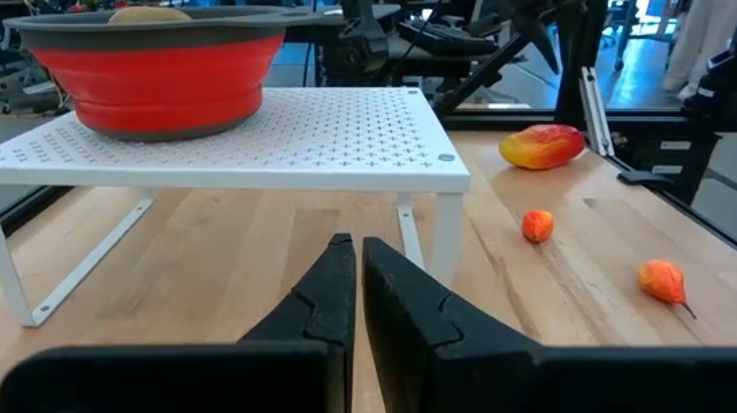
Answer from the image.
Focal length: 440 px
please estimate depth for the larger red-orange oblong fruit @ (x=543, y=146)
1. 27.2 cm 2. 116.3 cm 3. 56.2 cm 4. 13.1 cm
3. 56.2 cm
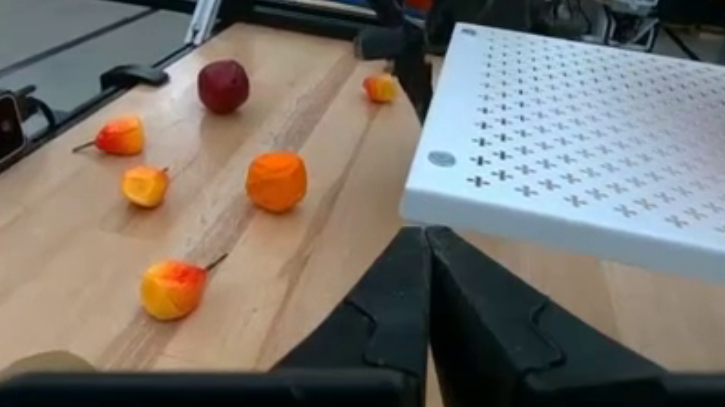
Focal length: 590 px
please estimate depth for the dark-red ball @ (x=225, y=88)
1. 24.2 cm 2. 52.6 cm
2. 52.6 cm
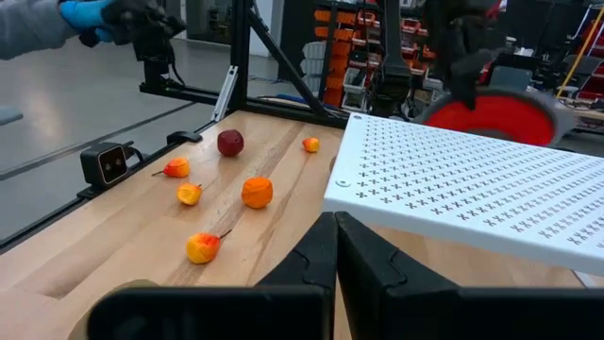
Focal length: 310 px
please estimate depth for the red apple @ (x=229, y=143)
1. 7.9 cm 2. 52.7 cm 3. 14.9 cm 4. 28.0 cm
2. 52.7 cm
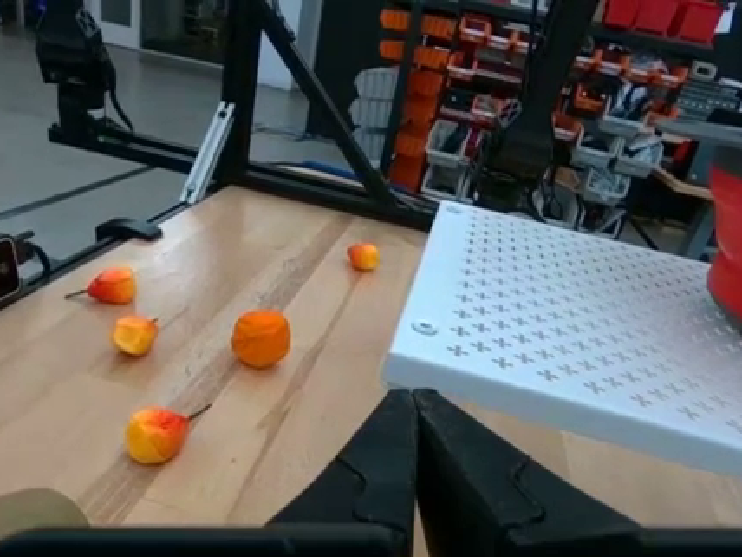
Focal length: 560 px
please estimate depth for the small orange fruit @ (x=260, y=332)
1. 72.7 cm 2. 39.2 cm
2. 39.2 cm
